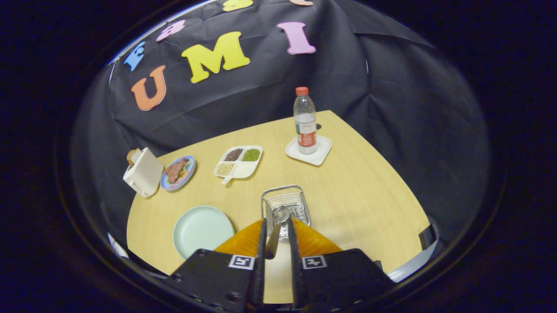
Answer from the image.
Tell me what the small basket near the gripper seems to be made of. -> It seems to be made of metal wire.
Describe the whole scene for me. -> A gripper is held over a light wooden table set with a round plate, a divided dish, a wire basket, a bottle and a few other items. Behind the table hangs dark fabric decorated with large colorful letters.
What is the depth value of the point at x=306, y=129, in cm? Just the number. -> 36.5
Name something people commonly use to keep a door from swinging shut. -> A doorstop
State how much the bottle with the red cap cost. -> I can't tell what the bottle cost from a photo.
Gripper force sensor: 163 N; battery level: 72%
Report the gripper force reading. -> 163 N
